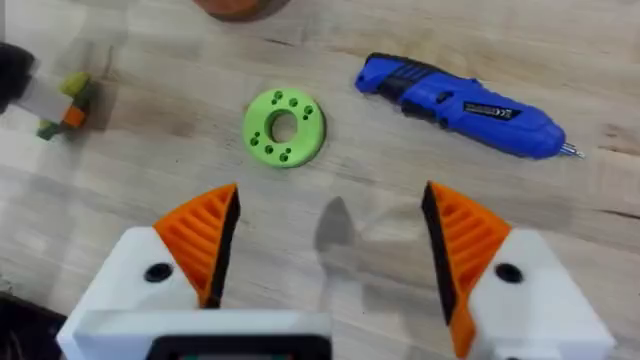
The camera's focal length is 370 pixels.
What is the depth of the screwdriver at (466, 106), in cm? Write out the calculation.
True size ≈ 21.7 cm
Endpoints: (363, 68), (575, 147)
Size in the image = sqrt((575 - 363)^2 + (147 - 68)^2) = 226 px
Distance = focal length * true size / size in the image = 370 * 21.7 / 226 = 35.5 cm
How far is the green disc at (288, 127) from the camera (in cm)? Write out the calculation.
True size ≈ 8.9 cm
Endpoints: (244, 127), (324, 127)
Size in the image = 324 - 244 = 80 px
Distance = focal length * true size / size in the image = 370 * 8.9 / 80 = 41.2 cm
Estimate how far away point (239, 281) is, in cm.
40.9
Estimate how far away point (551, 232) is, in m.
0.360
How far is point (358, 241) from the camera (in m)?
0.391
